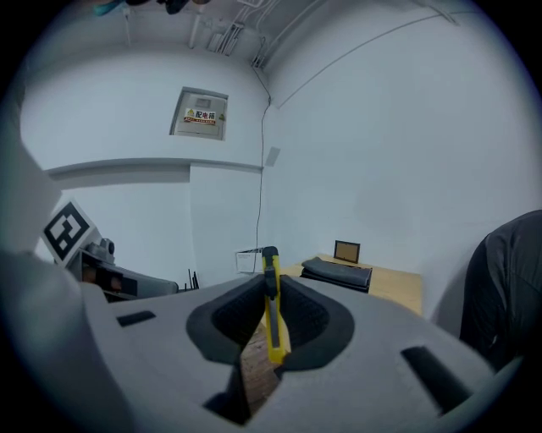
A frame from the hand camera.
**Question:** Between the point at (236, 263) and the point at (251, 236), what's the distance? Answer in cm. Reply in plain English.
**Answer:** roughly 29.1 cm

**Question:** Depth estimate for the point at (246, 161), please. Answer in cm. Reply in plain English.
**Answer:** Around 110.5 cm.

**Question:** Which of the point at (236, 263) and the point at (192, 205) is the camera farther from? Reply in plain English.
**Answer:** The point at (236, 263), by depth.

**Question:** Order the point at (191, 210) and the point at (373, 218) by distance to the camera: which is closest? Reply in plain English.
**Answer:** The closer one is the point at (373, 218).

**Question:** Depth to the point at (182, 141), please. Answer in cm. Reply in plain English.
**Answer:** 81.3 cm.

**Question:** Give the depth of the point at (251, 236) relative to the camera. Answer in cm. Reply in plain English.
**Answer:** Estimated at 119.8 cm.

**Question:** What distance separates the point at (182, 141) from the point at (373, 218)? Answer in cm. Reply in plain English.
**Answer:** It's about 138.5 cm.

